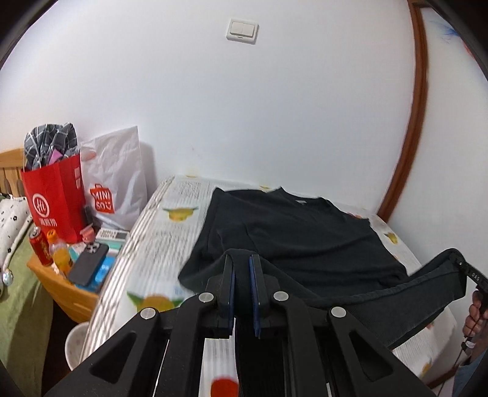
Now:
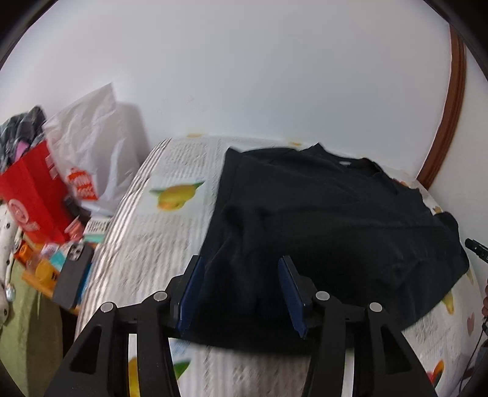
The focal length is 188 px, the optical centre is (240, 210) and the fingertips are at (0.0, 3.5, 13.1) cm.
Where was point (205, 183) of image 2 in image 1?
[199, 209]
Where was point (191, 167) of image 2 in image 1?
[189, 198]
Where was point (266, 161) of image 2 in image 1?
[241, 198]
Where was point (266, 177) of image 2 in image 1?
[238, 208]
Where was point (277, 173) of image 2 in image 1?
[246, 205]
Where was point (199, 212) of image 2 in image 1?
[194, 225]
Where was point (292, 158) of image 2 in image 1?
[260, 197]
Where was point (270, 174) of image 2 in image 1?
[241, 206]
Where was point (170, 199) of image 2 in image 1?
[176, 215]
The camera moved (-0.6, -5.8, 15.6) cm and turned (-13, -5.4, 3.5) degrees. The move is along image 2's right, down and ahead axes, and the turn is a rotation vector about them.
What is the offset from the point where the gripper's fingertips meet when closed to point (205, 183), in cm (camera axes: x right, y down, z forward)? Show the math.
Same point in image 1: (199, 209)
Lens distortion: too large to triangulate
Estimated depth ~ 29.1 cm
Right of the camera = (x - centre x) * depth / focal length = (205 - 240) * 29.1 / 188 = -5.4 cm
Down from the camera = (y - centre y) * depth / focal length = (183 - 210) * 29.1 / 188 = -4.2 cm
Offset = (right, down, depth) - fingertips = (-5.4, -4.2, 29.1) - (0.0, 3.5, 13.1) = (-5.4, -7.7, 16.0) cm
Between the fingers? no
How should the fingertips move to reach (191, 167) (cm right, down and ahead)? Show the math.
Same point in image 1: (189, 198)
Lens distortion: too large to triangulate
Estimated depth ~ 31.7 cm
Right of the camera ~ -8.7 cm
Down from the camera ~ -7.5 cm
Offset = (right, down, depth) - fingertips = (-8.7, -7.5, 31.7) - (0.0, 3.5, 13.1) = (-8.7, -11.0, 18.6) cm
Between the fingers? no
